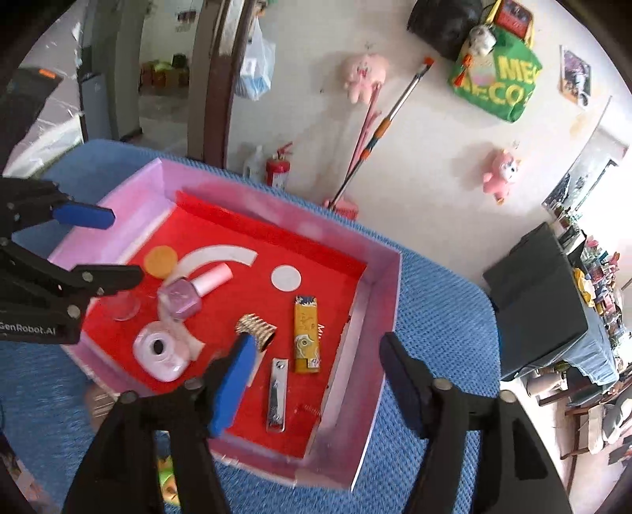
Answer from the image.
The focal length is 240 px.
Prompt: Say someone nudges the orange ball straight toward the middle of the picture. Would it slide right or left?
Response: right

Prompt: After rotating the image a quarter turn to the left, would the orange ball sit above or below the nail clipper?
Response: below

Prompt: To widen the gap between the yellow lighter and the purple nail polish bottle at (190,291) by moving only the purple nail polish bottle at (190,291), should it be shoved left or right in the image?
Response: left

Prompt: Which way does the purple nail polish bottle at (190,291) travel if it's shoved inward, toward the photo's middle, left or right?
Response: right

